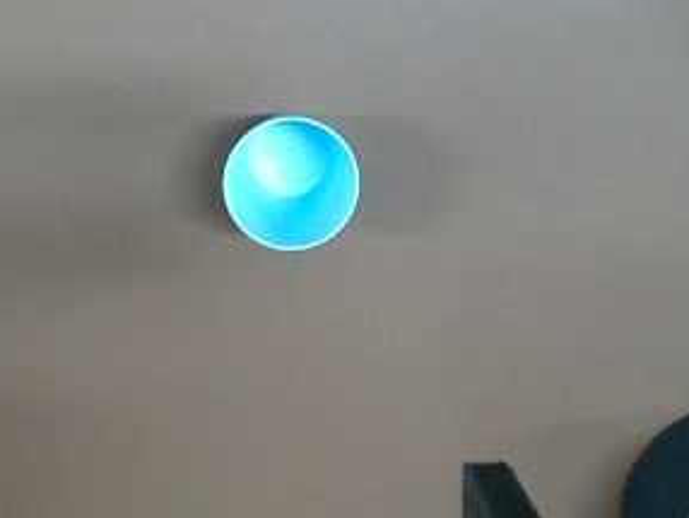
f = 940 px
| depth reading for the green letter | not visible |
| the sky-blue cup distance to camera | 23.5 in |
